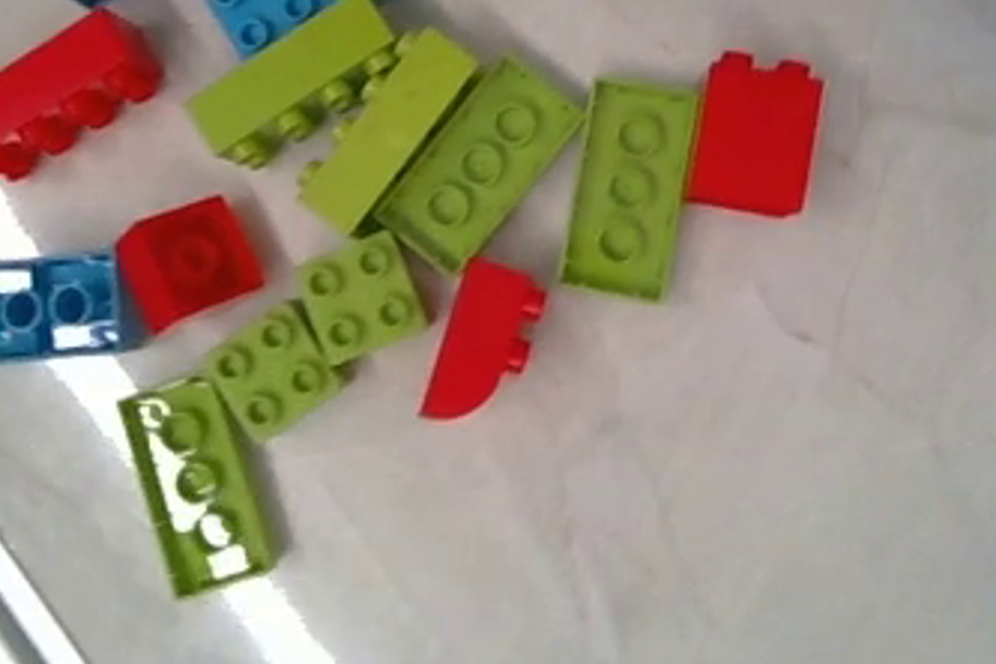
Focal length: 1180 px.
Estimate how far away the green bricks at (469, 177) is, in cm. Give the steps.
Real size ≈ 6.6 cm
Opposite edges: (413, 250), (547, 78)
Size in pixels = √((547 − 413)² + (250 − 78)²) = 218 px
Distance from the camera = focal length × real size / size in pixels = 1180 × 6.6 / 218 = 35.7 cm
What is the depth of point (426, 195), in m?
0.354
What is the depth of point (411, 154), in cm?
33.8
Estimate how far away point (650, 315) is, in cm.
35.7
